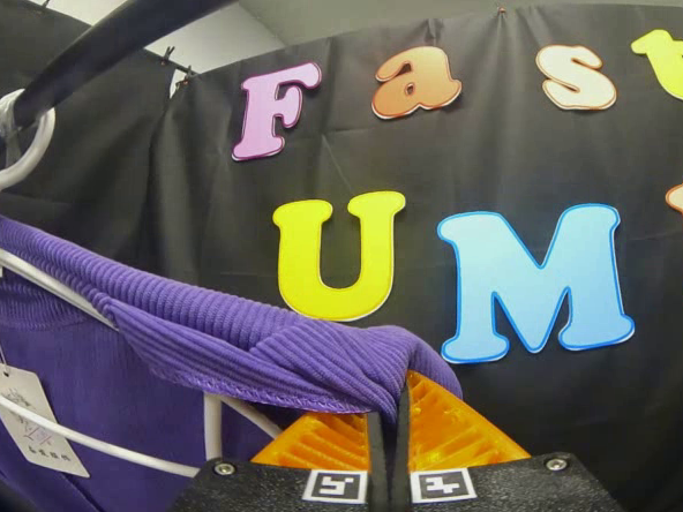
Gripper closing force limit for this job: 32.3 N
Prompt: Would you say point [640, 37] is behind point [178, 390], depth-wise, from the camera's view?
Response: Yes

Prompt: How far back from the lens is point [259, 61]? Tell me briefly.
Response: Around 42.0 in.

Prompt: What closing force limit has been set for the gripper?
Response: 32.3 N

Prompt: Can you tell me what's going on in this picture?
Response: A gripper with orange fingers is holding the edge of a purple ribbed garment on a white hanger, in front of a black backdrop decorated with colorful letters.

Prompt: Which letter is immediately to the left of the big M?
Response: The yellow U

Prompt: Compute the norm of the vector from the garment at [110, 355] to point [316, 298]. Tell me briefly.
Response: ~25.6 in

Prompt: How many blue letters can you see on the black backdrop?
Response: There is one blue letter.

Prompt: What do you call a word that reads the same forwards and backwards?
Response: It is called a palindrome.

